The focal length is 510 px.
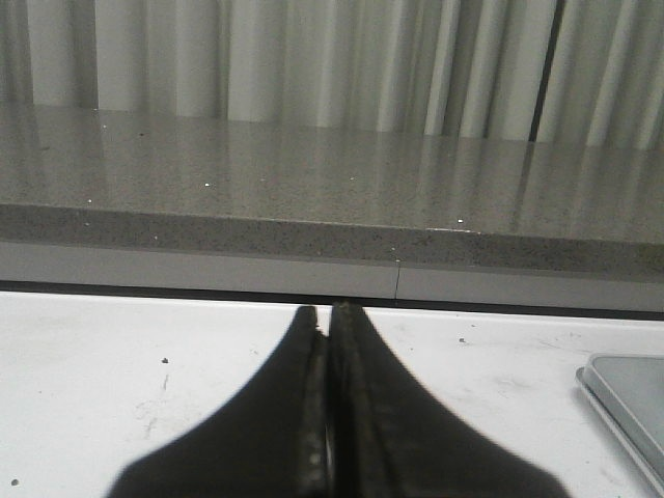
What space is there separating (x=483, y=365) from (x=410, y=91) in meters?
0.793

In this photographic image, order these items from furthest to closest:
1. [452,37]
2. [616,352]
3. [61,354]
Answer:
[452,37], [616,352], [61,354]

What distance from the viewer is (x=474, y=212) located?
0.599m

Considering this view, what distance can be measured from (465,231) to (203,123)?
0.692m

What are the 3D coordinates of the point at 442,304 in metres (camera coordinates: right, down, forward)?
(0.123, 0.088, 0.571)

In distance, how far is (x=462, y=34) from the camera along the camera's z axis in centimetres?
110.4

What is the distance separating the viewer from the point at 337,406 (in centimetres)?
9.3

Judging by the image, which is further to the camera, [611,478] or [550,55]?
[550,55]

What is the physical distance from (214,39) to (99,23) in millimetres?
226

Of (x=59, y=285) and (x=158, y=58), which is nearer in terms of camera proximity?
(x=59, y=285)

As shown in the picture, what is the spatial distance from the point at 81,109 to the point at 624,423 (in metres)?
1.108

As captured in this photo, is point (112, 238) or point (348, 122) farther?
point (348, 122)

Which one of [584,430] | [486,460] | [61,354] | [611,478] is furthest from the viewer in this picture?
[61,354]

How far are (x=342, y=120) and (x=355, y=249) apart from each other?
669mm

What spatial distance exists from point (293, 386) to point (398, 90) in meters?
1.091

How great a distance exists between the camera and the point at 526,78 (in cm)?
111.8

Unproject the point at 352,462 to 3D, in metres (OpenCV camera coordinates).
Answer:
(0.003, 0.034, 0.074)

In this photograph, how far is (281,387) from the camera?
8.3cm

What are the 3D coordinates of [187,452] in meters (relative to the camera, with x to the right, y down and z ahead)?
(-0.018, 0.028, 0.063)

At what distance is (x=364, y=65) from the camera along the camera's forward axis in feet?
3.683

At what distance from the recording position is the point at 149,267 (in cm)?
54.0

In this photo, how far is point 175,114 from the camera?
111.6cm

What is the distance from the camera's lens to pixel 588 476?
0.352m
